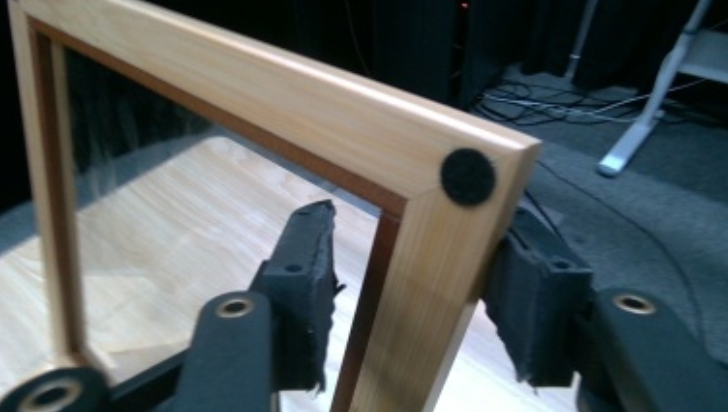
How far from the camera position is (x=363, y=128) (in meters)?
0.079

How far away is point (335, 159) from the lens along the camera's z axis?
84 mm

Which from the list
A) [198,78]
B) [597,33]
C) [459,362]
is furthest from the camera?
[597,33]

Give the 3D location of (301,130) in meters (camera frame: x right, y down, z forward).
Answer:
(-0.013, -0.016, 0.087)

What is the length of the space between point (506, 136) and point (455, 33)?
1505 mm

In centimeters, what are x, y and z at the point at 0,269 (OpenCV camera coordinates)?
(-36.1, 6.3, 42.2)

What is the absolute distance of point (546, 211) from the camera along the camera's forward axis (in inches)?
53.00

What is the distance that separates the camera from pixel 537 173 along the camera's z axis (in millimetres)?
1485

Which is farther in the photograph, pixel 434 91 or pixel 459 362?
pixel 434 91

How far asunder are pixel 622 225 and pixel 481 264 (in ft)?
4.753

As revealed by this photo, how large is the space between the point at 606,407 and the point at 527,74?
2167mm

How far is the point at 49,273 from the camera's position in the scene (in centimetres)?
23.2

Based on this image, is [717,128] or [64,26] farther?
[717,128]

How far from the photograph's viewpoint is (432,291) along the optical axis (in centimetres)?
7.9

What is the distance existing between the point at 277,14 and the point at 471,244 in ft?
4.800

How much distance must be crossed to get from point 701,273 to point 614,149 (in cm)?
52.0

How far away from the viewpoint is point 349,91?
0.079 m

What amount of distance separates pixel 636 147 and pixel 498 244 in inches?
68.57

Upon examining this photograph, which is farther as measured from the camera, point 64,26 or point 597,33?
point 597,33

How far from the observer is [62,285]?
0.759ft

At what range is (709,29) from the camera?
1379mm

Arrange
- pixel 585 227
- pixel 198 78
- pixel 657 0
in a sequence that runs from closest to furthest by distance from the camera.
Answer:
pixel 198 78 → pixel 585 227 → pixel 657 0

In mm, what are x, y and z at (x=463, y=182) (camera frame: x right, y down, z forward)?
(17, -4, 71)
